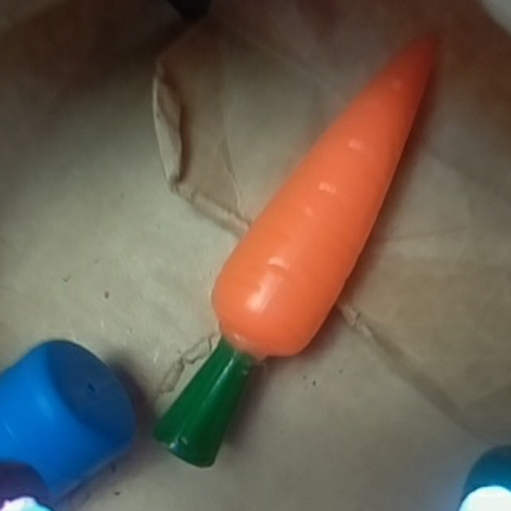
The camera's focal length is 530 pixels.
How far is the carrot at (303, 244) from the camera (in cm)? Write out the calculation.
Actual size ≈ 12.6 cm
Opposite edges: (177, 455), (426, 40)
Size in the image = √((426 - 177)² + (455 - 40)²) = 484 px
Depth = focal length · actual size / size in the image = 530 · 12.6 / 484 = 13.8 cm
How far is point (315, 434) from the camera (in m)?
0.15
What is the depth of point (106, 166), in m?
0.16
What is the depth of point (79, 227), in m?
0.16
